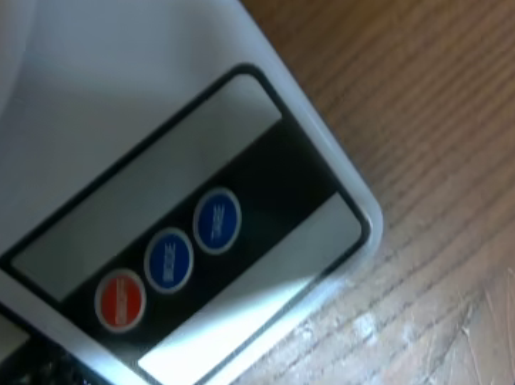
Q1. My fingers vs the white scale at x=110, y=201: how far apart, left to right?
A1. 40 mm left

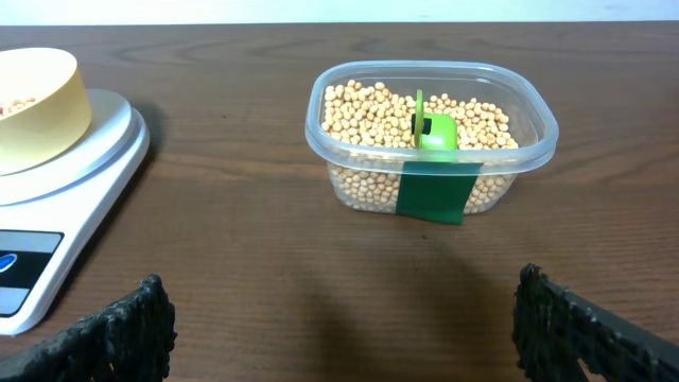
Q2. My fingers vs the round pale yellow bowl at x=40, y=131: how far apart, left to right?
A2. 201 mm left

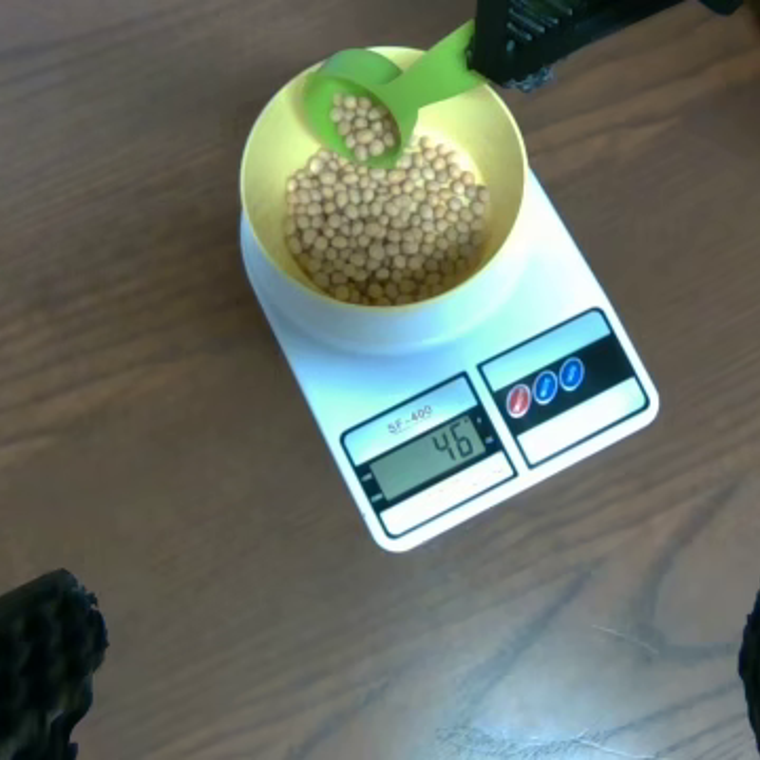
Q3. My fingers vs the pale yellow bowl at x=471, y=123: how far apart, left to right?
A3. 20 mm right

